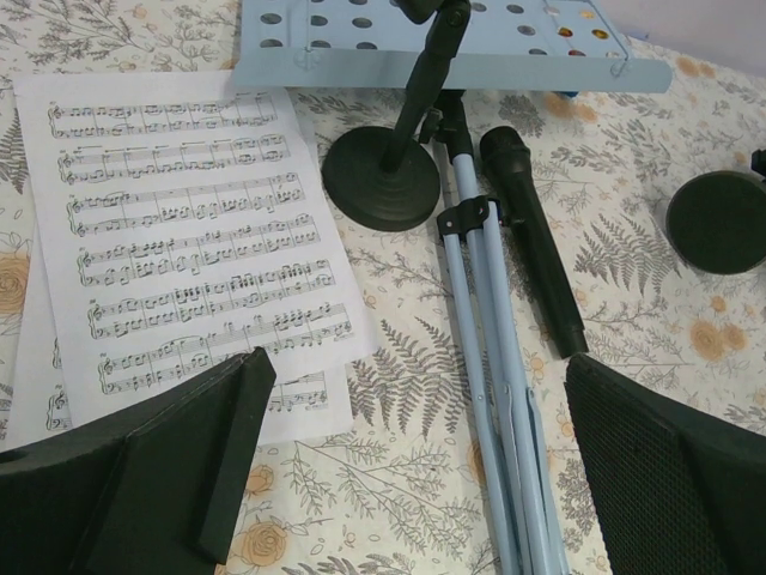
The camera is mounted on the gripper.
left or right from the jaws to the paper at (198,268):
left
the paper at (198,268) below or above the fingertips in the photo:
above
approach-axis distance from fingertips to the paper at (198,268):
7.2 inches
